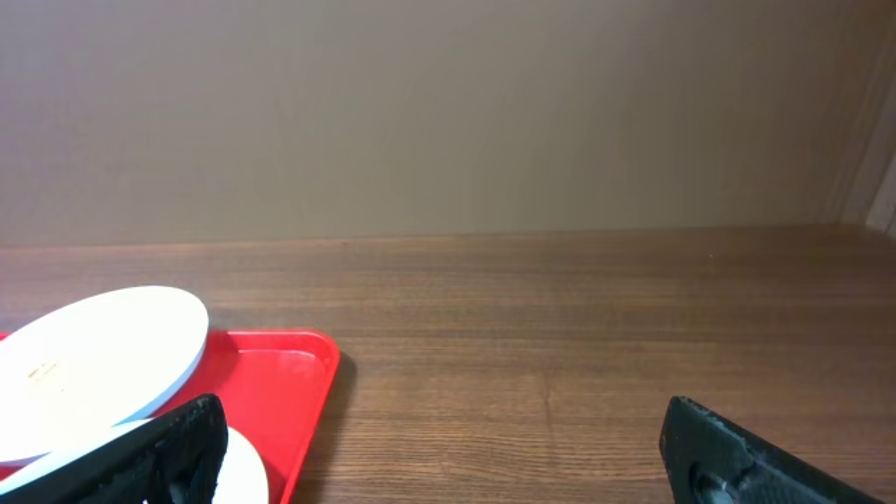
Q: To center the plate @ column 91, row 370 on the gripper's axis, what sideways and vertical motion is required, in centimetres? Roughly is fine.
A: Left by 31 centimetres; down by 18 centimetres
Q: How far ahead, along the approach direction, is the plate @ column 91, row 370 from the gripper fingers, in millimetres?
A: ~236 millimetres
